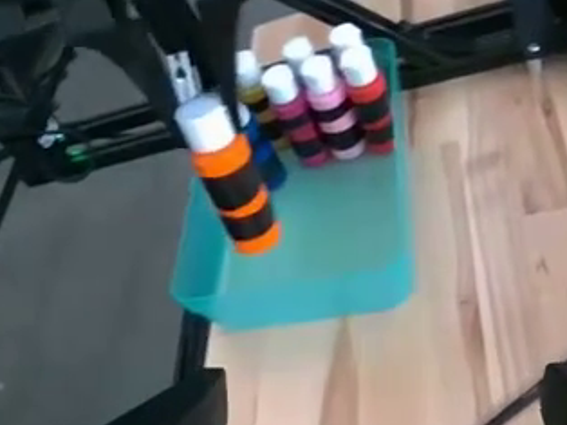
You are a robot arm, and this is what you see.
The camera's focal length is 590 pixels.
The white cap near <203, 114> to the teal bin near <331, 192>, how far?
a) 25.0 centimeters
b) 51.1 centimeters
a)
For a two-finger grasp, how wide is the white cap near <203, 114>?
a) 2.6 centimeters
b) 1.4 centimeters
a)
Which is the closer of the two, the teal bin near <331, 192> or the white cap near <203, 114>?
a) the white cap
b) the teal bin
a)
